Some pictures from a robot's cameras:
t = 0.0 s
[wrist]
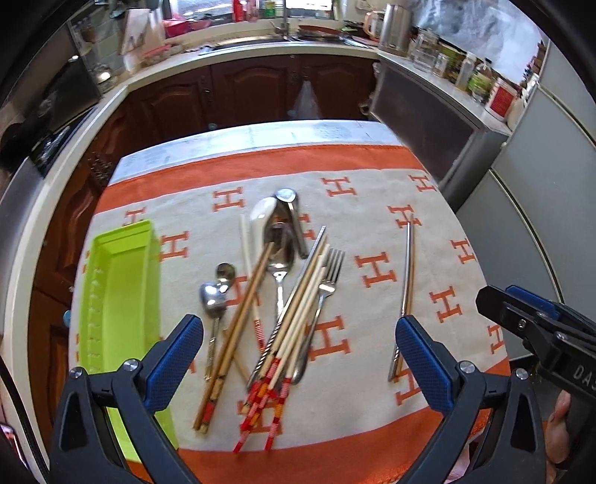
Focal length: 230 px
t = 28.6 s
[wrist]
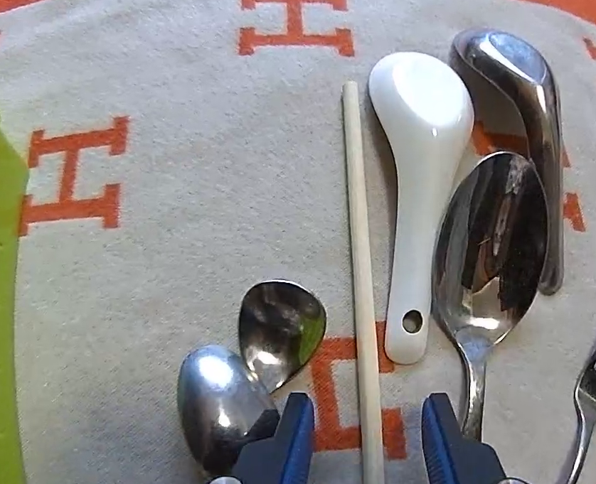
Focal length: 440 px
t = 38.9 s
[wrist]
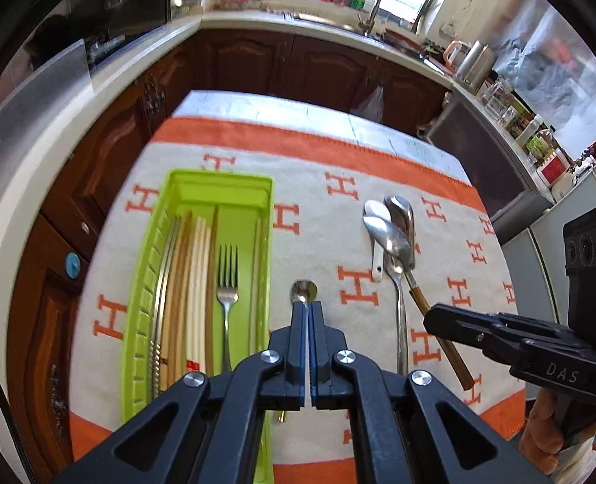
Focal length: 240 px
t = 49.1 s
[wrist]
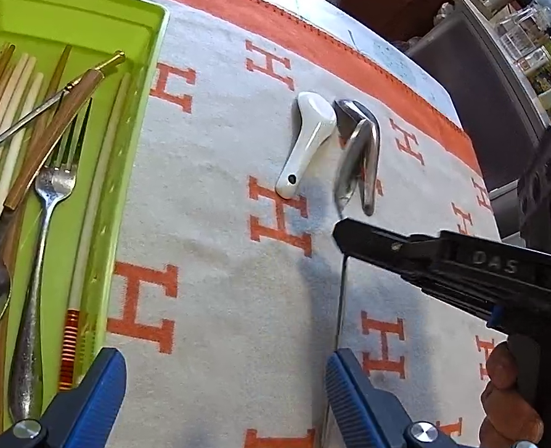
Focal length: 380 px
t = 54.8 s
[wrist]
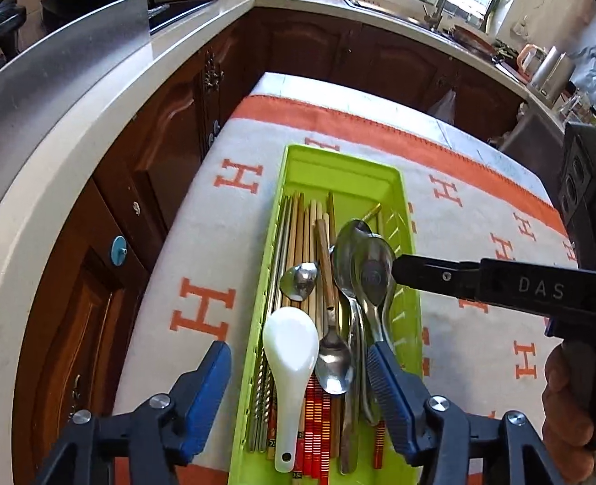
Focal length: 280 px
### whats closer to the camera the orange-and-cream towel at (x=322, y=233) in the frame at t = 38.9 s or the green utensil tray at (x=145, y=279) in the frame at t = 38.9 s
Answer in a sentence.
That would be the green utensil tray.

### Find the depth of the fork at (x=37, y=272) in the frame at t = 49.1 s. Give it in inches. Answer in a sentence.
Its depth is about 6 inches.

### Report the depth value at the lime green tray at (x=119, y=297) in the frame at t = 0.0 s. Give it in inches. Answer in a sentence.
It's 10 inches away.

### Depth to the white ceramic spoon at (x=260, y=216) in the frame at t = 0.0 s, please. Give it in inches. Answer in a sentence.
The white ceramic spoon at (x=260, y=216) in the frame at t = 0.0 s sits about 12 inches away.

